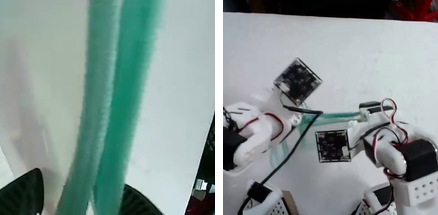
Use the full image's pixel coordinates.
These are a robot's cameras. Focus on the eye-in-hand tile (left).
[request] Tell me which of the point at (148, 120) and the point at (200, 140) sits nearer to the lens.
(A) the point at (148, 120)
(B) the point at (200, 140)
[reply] (A) the point at (148, 120)
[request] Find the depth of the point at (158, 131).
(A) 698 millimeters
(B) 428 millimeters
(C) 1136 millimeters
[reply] (B) 428 millimeters
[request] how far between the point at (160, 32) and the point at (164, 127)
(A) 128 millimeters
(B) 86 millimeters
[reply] (A) 128 millimeters
